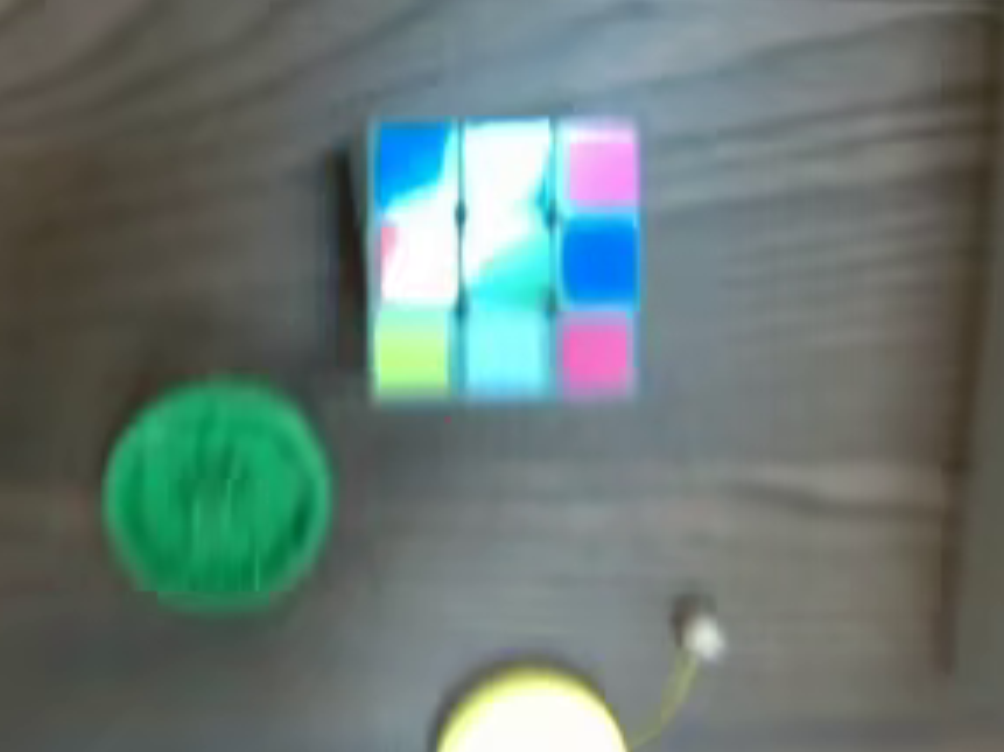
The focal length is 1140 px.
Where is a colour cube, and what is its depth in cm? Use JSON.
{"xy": [505, 197], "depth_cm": 22.9}
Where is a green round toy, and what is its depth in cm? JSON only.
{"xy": [218, 470], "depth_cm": 26.2}
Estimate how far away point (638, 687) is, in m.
0.308
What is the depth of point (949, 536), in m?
0.315
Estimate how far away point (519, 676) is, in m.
0.301
